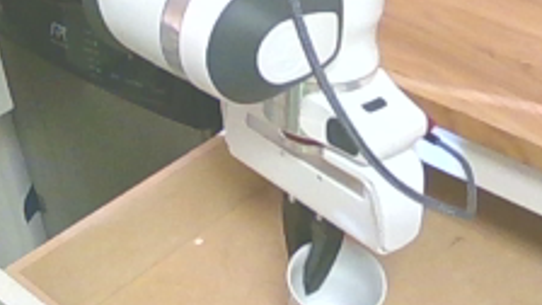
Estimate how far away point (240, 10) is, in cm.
58.2
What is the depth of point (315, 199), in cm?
74.5
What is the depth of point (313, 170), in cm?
73.8
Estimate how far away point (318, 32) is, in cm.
61.7
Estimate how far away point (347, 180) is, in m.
0.714
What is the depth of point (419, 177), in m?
0.696
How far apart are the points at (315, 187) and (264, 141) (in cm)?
6.5
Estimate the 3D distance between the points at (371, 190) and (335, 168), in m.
0.045
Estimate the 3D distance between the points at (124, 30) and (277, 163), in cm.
18.9
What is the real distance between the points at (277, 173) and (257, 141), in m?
0.031
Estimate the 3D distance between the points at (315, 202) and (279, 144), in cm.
5.6
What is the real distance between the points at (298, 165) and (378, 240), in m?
0.094
